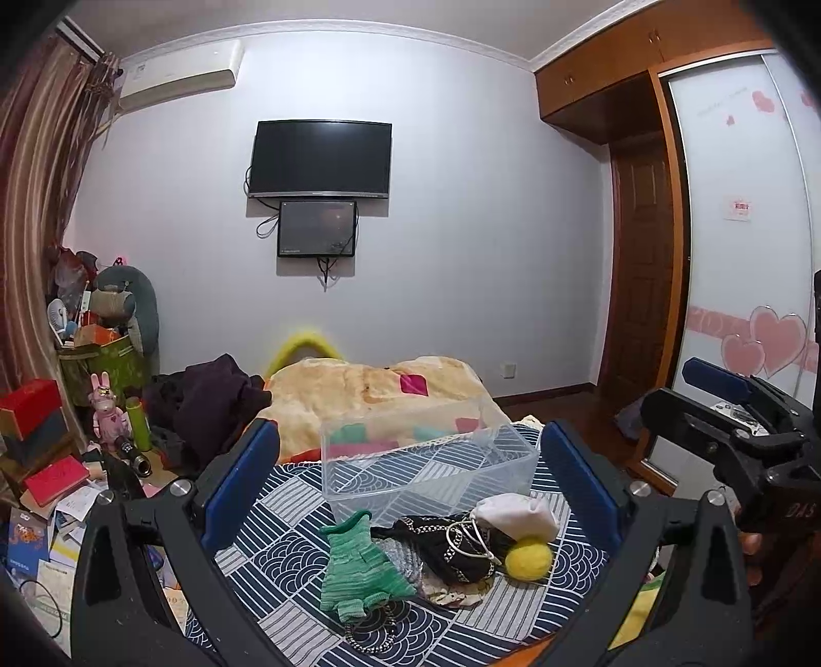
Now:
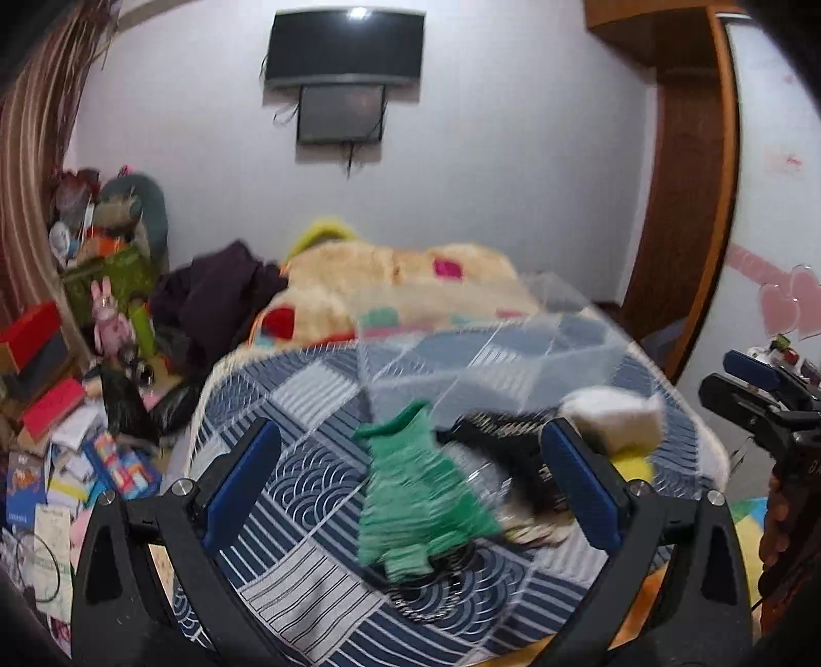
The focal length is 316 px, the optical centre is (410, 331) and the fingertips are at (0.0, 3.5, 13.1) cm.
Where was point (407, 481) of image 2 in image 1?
[350, 560]
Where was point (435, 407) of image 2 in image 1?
[383, 512]
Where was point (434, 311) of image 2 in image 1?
[398, 426]
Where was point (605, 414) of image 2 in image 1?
[501, 516]
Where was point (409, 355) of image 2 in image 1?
[368, 470]
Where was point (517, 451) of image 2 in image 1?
[429, 542]
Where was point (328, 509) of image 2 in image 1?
[304, 581]
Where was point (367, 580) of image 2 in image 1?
[330, 627]
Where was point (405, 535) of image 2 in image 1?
[348, 593]
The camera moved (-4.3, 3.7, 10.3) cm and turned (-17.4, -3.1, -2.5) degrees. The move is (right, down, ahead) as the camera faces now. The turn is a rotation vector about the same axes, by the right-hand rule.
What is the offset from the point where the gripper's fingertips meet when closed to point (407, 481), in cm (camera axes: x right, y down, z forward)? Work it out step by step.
Same point in image 1: (350, 560)
Lens distortion: too large to triangulate
Depth ~ 16.1 cm
Right of the camera ~ -0.2 cm
Down from the camera ~ 8.3 cm
Offset = (right, down, depth) - fingertips = (-0.2, 8.3, 16.1) - (0.0, 3.5, 13.1) = (-0.2, 4.8, 3.0) cm
Between the fingers? no
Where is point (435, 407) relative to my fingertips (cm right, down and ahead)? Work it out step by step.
Same point in image 1: (383, 512)
Lens distortion: too large to triangulate
Depth ~ 24.5 cm
Right of the camera = (x - centre x) * depth / focal length = (435 - 410) * 24.5 / 316 = 1.9 cm
Down from the camera = (y - centre y) * depth / focal length = (407 - 331) * 24.5 / 316 = 5.9 cm
Offset = (right, down, depth) - fingertips = (1.9, 5.9, 24.5) - (0.0, 3.5, 13.1) = (1.9, 2.4, 11.4) cm
Between the fingers? no
